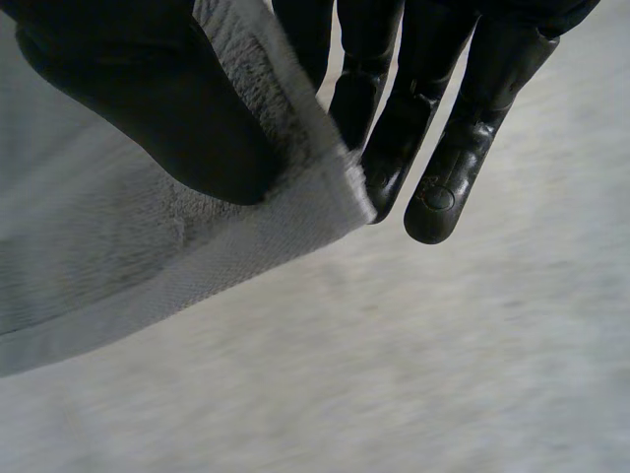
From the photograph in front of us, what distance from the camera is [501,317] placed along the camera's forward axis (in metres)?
0.663

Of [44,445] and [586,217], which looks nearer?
[44,445]

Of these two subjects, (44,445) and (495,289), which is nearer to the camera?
(44,445)

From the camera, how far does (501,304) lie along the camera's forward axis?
667 millimetres

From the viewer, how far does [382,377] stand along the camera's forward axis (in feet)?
1.982

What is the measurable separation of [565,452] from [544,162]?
1.679 feet

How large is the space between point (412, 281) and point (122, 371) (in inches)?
17.83

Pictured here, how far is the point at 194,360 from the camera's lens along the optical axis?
21.55 inches

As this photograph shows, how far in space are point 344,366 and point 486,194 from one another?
39.1 cm

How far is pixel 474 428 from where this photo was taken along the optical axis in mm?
626

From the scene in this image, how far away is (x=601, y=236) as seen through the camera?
0.728 meters

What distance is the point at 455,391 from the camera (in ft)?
2.059

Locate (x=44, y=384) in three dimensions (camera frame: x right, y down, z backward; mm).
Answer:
(-350, 198, -503)

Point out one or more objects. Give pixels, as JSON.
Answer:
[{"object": "towel", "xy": [149, 266]}]

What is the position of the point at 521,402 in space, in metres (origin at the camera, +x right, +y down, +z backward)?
(0.355, 0.286, -0.650)

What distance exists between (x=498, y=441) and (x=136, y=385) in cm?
57.3

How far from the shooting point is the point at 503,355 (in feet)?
2.148
